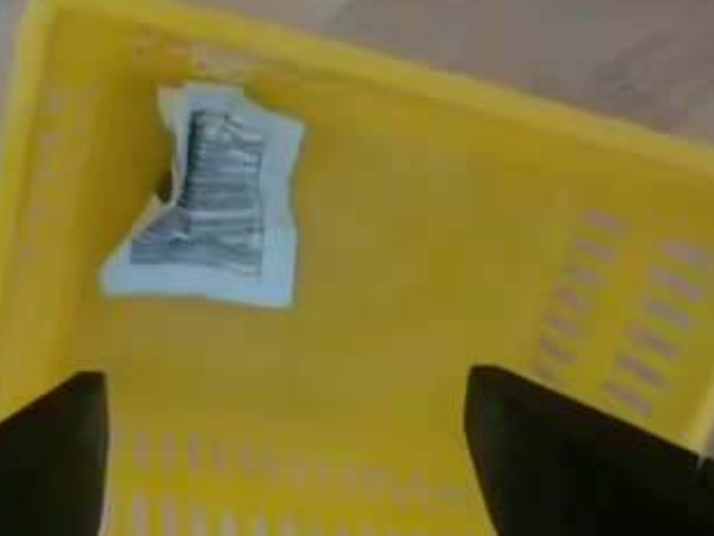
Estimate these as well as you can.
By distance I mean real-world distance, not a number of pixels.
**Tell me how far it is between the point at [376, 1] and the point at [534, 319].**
I'd say 9.4 centimeters.

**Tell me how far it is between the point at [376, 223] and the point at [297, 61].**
I'd say 7.7 centimeters.

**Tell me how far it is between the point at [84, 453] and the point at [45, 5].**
I'd say 6.8 centimeters.

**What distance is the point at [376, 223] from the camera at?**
Estimated at 19.5 centimeters.

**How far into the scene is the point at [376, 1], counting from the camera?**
It's about 17.9 centimeters away.

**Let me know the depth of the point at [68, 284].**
I'd say 17.2 centimeters.

